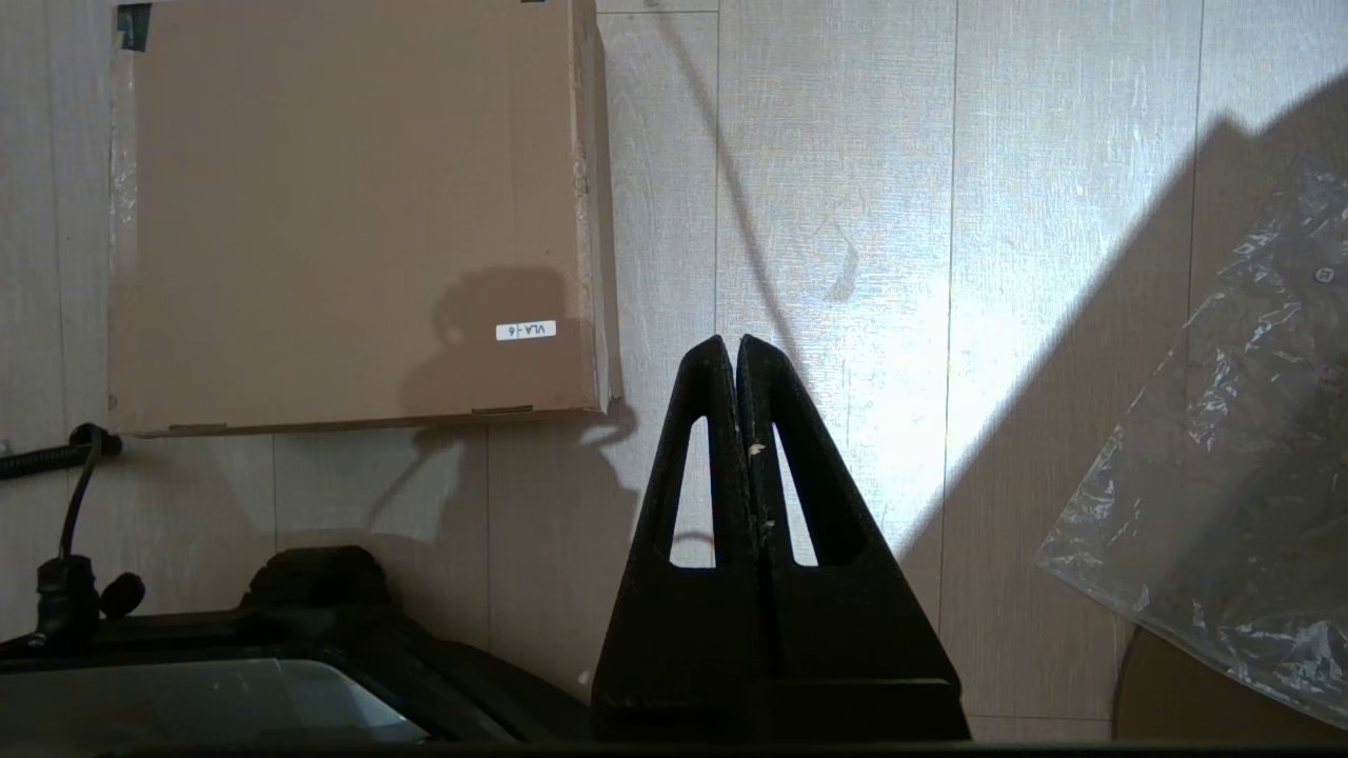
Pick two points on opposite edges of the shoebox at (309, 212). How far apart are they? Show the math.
Actual size ≈ 34.2 cm
Endpoints: (129, 219), (594, 203)
Size in the image = √((594 - 129)² + (219 - 203)²) = 465 px
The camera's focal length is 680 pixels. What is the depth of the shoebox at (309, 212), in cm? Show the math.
Distance = focal length × actual size / size in the image = 680 × 34.2 / 465 = 50.0 cm
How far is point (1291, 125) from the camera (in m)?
0.651
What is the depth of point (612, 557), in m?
0.647
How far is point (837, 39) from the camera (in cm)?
65.8
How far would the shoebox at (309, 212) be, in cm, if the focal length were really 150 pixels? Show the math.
Distance = focal length × actual size / size in the image = 150 × 34.2 / 465 = 11.0 cm
